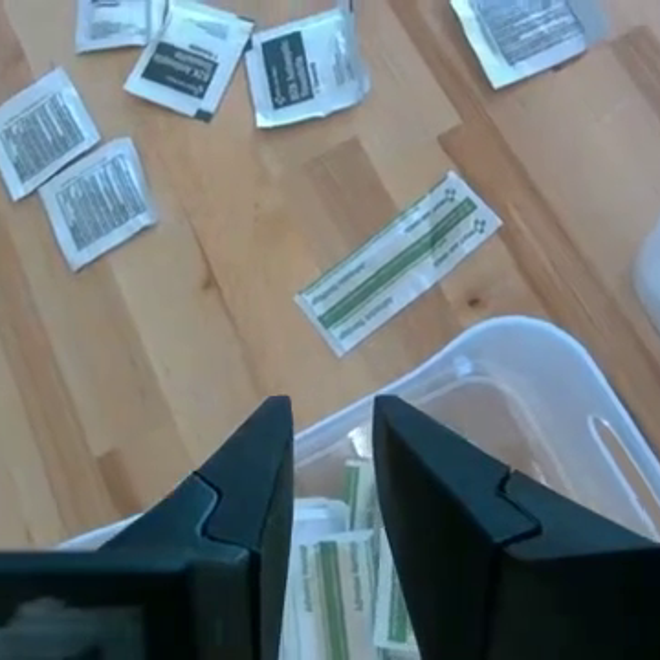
Q: Reading the photo right to left like a line of Arabic text, do you come to the square white packet at (98,200) after or before the photo's centre?
A: after
Q: Someone faces the lens and wants the square white packet at (98,200). Starting from the green-and-white strip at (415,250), which way should they reach, their right or left?
A: right
